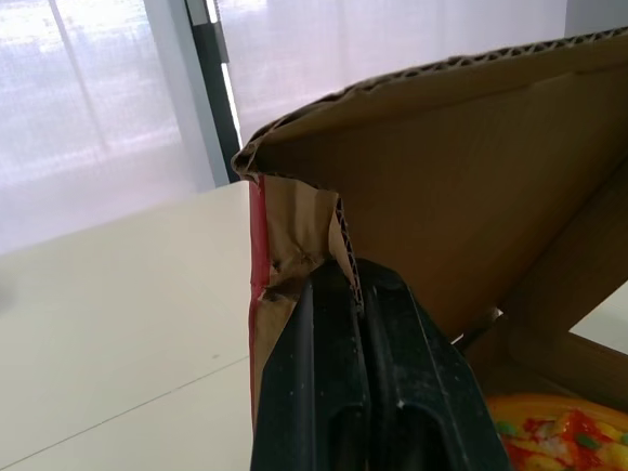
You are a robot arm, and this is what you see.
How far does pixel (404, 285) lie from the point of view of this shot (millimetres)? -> roughly 76 millimetres
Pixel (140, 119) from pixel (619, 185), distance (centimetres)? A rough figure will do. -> roughly 74 centimetres
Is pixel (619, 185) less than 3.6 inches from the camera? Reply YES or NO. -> NO
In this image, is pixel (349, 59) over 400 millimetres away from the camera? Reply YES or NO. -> YES
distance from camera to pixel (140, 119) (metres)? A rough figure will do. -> roughly 0.76 metres
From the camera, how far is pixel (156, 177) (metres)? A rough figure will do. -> roughly 0.83 metres
